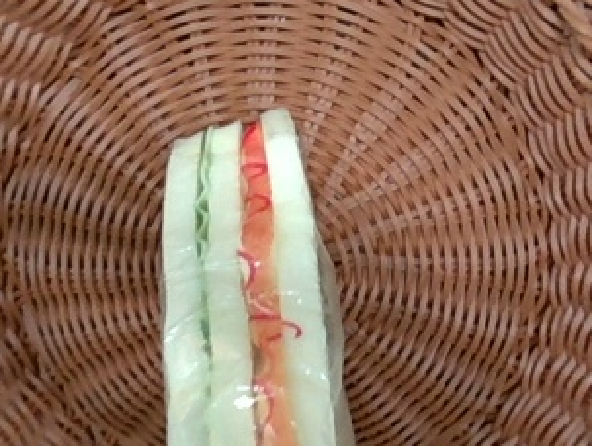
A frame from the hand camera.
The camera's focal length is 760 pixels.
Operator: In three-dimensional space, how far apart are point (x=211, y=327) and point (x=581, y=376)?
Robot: approx. 143 mm
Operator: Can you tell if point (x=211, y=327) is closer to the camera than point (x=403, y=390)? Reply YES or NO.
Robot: YES
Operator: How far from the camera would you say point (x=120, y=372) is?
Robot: approx. 311 mm
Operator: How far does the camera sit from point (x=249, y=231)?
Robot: approx. 241 mm
